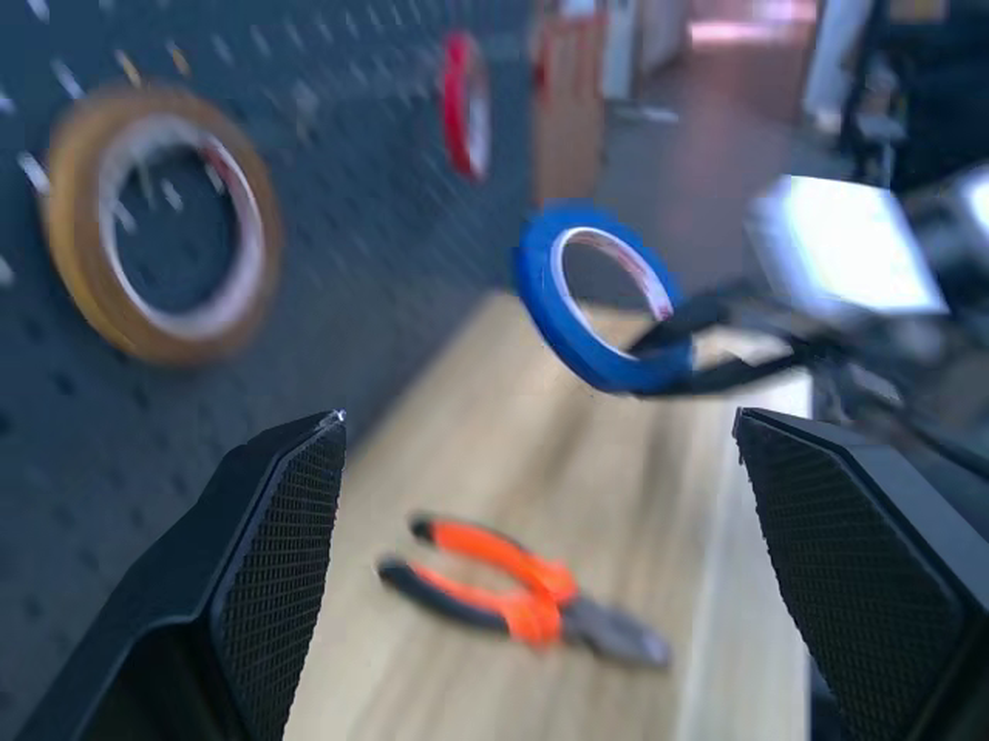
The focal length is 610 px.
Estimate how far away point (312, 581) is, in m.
0.084
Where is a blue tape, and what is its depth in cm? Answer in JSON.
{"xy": [606, 366], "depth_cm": 28.4}
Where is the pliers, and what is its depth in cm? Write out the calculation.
Location: (541, 613)
Opposite edges: (513, 639), (545, 560)
Apparent size = sqrt((545 - 513)**2 + (639 - 560)**2) = 85 px
Physical size ~ 4.4 cm
Depth = focal length * physical size / apparent size = 610 * 4.4 / 85 = 31.6 cm
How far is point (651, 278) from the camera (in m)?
0.351
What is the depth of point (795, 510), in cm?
8.6
